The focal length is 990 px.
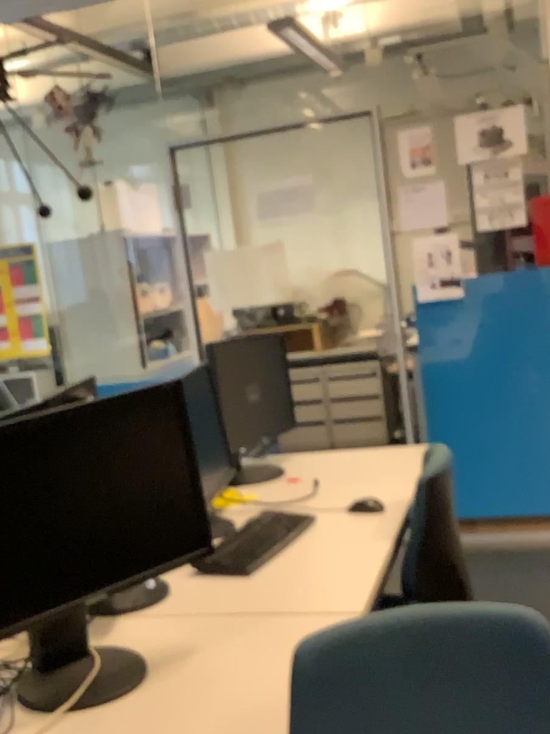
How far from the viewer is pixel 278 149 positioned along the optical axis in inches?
188

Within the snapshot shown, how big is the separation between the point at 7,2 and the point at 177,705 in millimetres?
3959

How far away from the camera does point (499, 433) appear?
474 cm

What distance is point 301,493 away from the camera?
2.95m

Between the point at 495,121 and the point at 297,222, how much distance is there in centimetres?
100

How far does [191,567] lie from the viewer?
7.75 feet

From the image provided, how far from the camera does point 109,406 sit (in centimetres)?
184

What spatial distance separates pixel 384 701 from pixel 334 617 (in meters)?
0.68

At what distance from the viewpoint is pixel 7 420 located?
1745 millimetres

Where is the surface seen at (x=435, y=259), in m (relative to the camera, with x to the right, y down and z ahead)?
(0.74, -0.50, 4.68)

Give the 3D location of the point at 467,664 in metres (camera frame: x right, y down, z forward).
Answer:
(0.26, 0.41, 1.37)

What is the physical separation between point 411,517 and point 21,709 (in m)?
1.13

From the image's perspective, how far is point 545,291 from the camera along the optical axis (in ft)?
15.1

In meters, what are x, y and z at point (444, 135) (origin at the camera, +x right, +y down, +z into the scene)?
(0.76, -1.05, 4.57)

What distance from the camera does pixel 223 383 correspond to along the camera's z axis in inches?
127

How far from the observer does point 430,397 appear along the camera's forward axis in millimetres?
4828

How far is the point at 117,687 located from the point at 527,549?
318 centimetres
